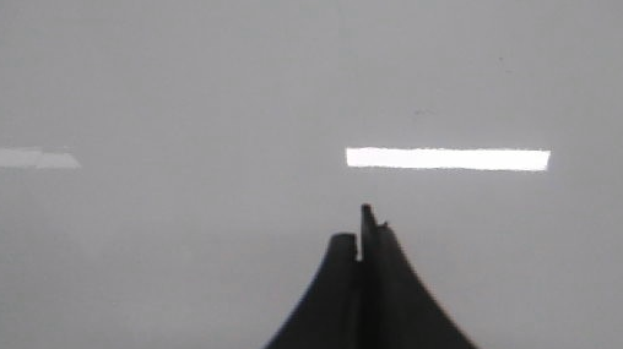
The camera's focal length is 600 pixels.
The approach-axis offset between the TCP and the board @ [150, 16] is 25.5 centimeters.
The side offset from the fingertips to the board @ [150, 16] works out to 12.2 centimeters to the left.
